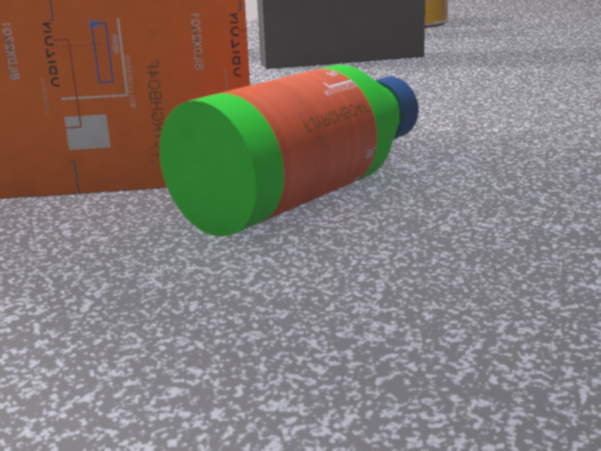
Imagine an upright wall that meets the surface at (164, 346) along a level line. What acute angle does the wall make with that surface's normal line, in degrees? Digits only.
0
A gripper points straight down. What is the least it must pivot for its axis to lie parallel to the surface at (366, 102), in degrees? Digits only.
32
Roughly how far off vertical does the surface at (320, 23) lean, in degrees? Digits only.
0
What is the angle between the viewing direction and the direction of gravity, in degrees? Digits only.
69
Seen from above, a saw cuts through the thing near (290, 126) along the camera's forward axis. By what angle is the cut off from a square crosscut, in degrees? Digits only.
50
